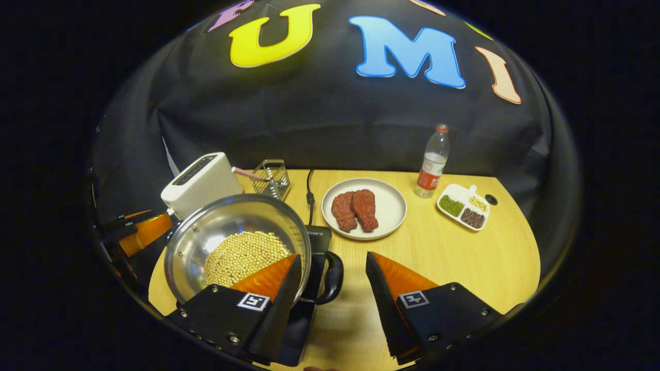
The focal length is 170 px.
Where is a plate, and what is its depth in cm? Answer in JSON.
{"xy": [390, 201], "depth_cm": 41.3}
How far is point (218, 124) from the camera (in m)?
0.426
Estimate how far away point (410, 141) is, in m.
0.458
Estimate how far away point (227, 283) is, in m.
0.169
